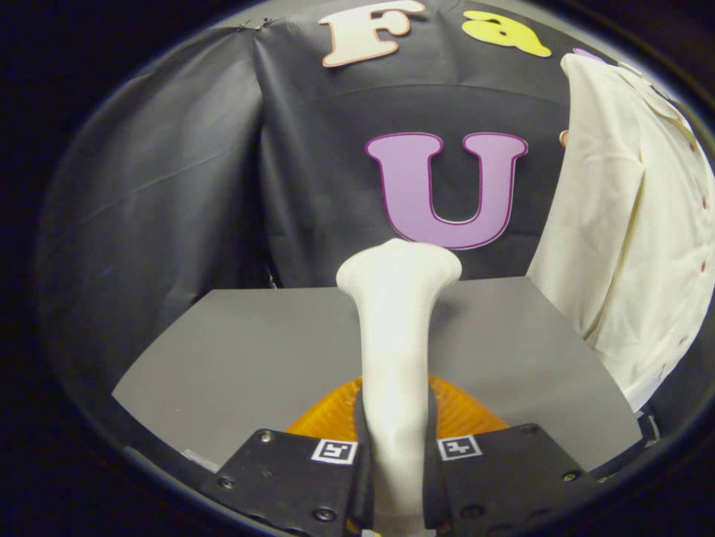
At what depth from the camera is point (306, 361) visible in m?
0.204

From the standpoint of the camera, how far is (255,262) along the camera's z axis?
0.452 m

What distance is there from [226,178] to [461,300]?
0.420 meters

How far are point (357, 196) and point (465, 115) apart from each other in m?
0.297

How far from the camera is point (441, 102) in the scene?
34.5cm

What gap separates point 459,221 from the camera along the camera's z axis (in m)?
0.476

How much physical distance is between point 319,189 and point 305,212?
61 millimetres

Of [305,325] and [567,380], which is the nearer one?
[567,380]

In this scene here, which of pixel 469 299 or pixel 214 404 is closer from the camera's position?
pixel 214 404

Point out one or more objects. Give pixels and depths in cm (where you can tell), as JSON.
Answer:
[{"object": "cream button-up shirt", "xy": [630, 232]}, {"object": "grey table", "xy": [250, 365], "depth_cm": 20.0}, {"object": "garment steamer", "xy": [395, 327]}]

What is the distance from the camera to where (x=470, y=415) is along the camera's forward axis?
8.1 centimetres

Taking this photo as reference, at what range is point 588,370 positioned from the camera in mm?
118

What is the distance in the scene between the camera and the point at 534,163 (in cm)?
35.7

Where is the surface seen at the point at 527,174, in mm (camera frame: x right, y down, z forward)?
(335, -229, 374)

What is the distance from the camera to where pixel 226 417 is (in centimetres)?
13.5

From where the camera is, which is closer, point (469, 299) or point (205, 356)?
point (205, 356)

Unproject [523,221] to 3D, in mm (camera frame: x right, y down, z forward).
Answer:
(354, -122, 430)

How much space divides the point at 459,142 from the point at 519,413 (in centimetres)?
49.3
